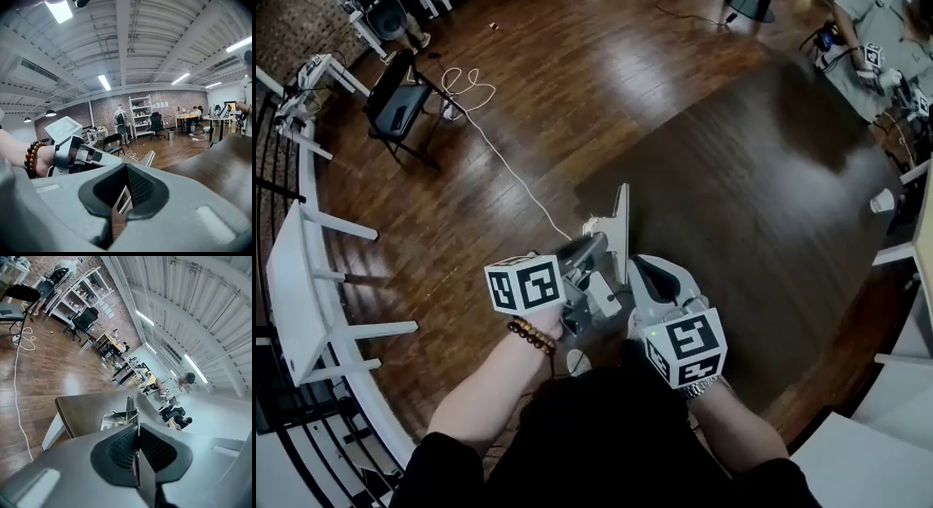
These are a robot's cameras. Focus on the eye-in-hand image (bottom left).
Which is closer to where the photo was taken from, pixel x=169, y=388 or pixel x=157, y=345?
Pixel x=169, y=388.
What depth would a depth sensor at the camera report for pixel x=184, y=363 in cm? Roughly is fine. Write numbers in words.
Three hundred eighty-five centimetres.
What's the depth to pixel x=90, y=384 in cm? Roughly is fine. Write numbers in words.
One hundred seventy-eight centimetres.
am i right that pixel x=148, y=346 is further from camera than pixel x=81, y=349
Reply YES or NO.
YES.
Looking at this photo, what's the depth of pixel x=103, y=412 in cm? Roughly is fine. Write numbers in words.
Thirty-nine centimetres.
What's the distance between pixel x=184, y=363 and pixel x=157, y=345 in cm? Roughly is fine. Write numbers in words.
Two hundred eleven centimetres.
